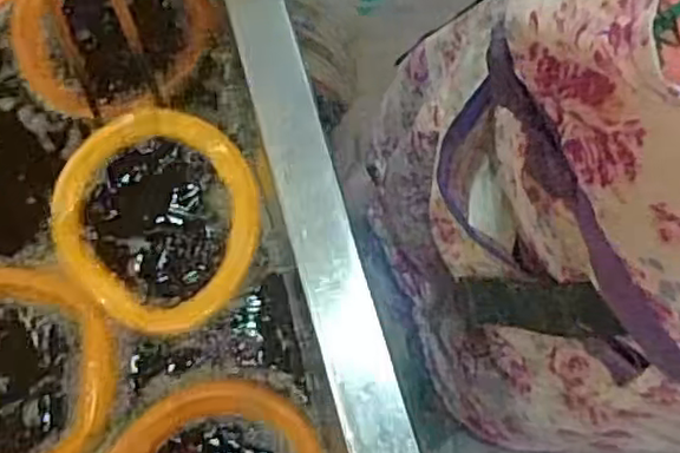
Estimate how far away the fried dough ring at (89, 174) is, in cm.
59.0
